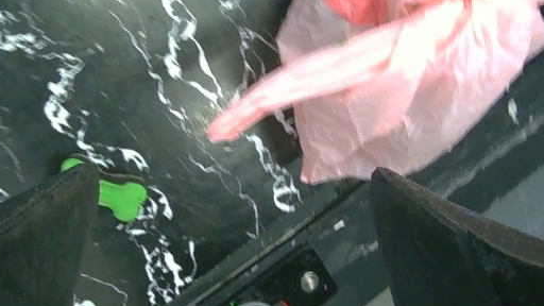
Operator: Looking down from my wrist, is the pink bag at (404, 56) off to my left? (Y/N)
Robot: N
Operator: Report the distance the pink bag at (404, 56) lies ahead of the fingertips along the gripper's heading. Roughly is fine.
Robot: approx. 131 mm
